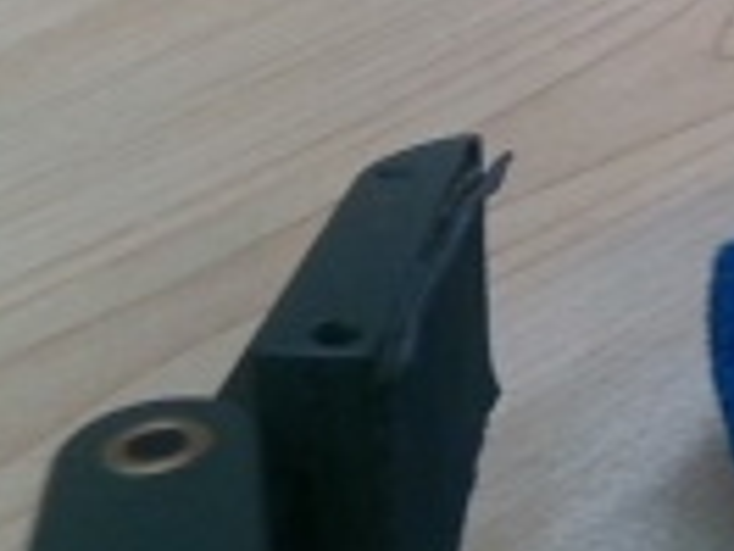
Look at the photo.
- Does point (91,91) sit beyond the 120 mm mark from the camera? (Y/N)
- Y
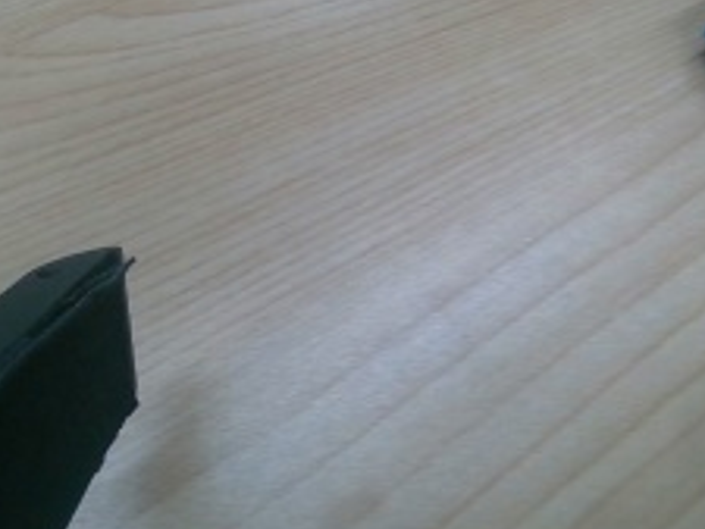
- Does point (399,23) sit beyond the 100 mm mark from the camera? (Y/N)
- Y
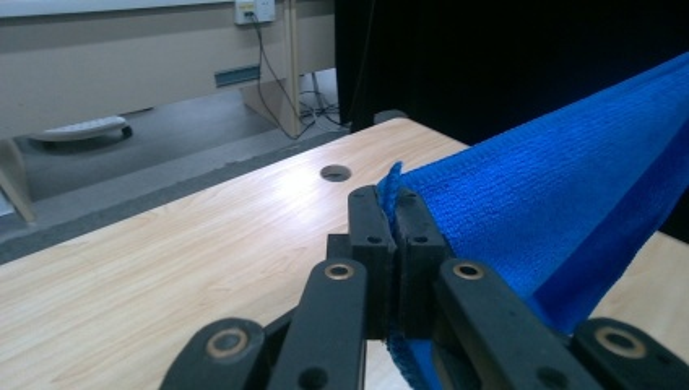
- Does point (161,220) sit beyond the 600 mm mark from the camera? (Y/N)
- N
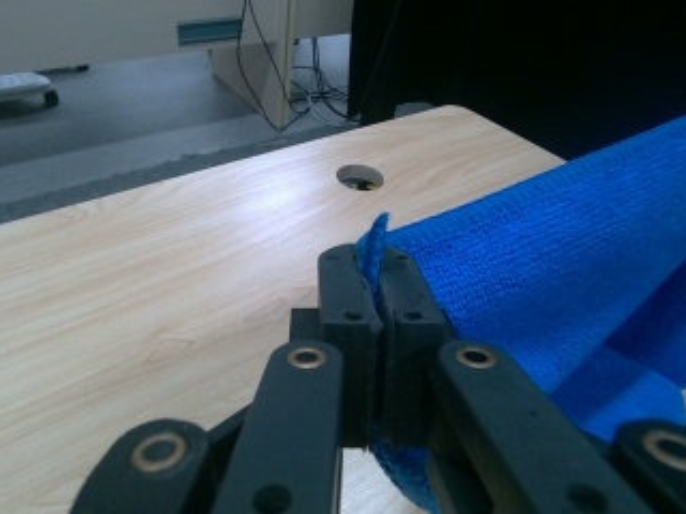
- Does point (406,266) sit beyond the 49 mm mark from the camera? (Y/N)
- Y
